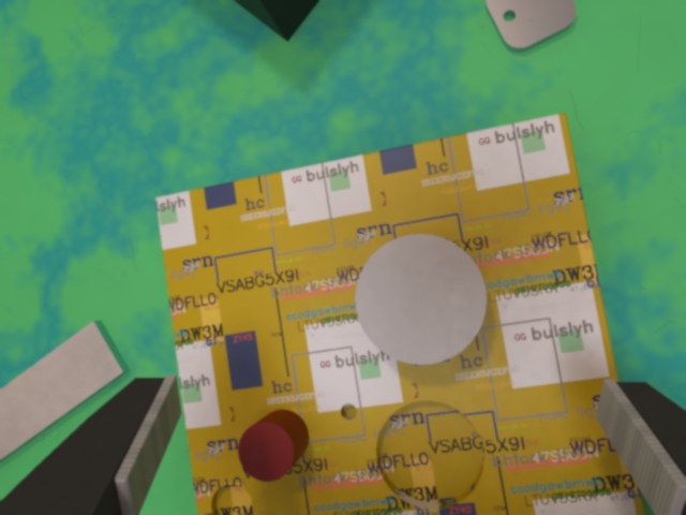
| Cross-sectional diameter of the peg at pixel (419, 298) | 0.039 meters |
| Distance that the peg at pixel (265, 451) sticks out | 0.019 meters |
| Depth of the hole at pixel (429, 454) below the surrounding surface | 0.006 meters |
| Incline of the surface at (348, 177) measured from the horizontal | 0° |
